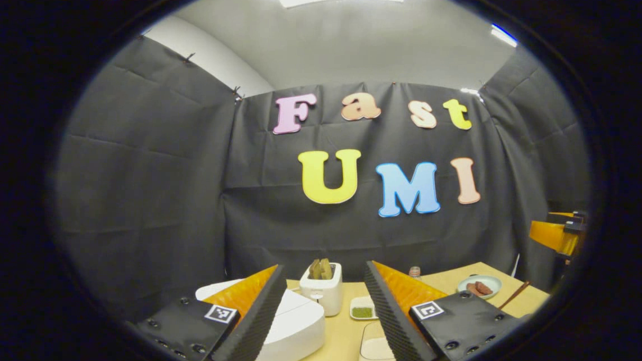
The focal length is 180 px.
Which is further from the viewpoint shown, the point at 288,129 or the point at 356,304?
the point at 288,129

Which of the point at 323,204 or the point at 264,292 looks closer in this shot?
the point at 264,292

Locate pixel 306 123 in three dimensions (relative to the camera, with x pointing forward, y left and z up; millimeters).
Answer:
(1068, 91, 407)

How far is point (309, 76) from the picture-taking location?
2.573 meters

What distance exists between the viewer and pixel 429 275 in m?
0.619

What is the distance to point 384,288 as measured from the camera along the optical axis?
93 millimetres

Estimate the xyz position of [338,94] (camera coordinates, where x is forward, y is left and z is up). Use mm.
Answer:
(1075, -114, 656)

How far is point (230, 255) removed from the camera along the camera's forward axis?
0.930 metres

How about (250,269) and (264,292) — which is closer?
(264,292)

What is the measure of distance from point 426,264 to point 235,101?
1.849m

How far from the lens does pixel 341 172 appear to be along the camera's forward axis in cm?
93.9

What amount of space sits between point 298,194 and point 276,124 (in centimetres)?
55.9

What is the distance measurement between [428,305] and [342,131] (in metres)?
1.018

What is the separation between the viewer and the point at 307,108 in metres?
1.093

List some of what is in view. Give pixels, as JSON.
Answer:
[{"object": "table", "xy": [337, 342]}]

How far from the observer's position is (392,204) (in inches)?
33.59

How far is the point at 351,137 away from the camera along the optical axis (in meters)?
0.973

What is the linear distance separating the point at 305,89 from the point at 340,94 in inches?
11.00
